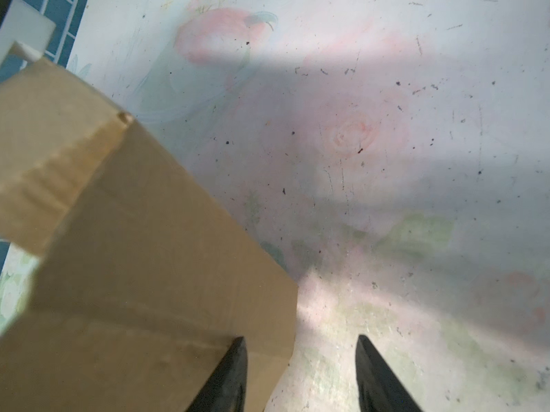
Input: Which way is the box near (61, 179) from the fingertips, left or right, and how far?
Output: Left 5.1 cm
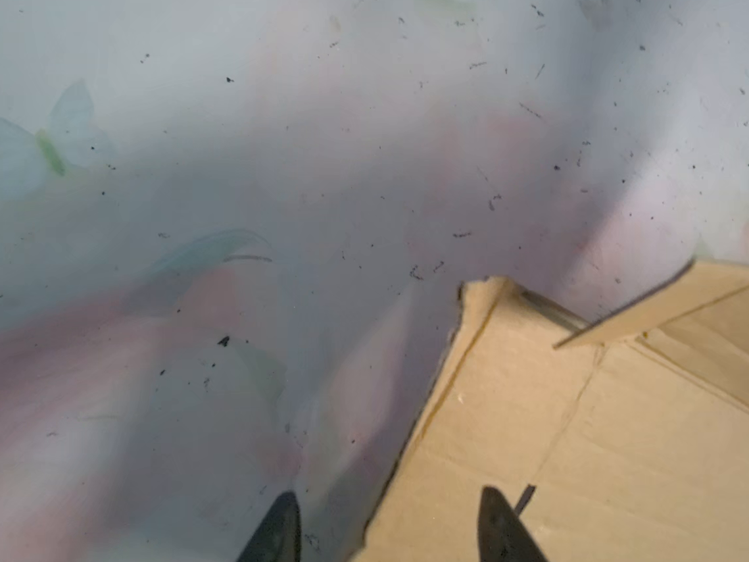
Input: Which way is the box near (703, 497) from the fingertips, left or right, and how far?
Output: Right 14.8 cm
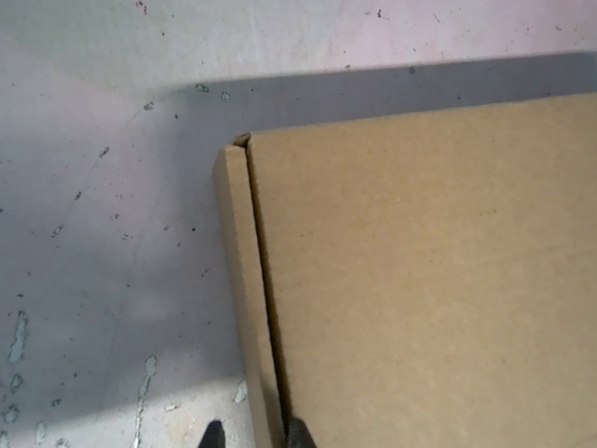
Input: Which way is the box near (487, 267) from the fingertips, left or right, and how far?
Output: Right 8.0 cm
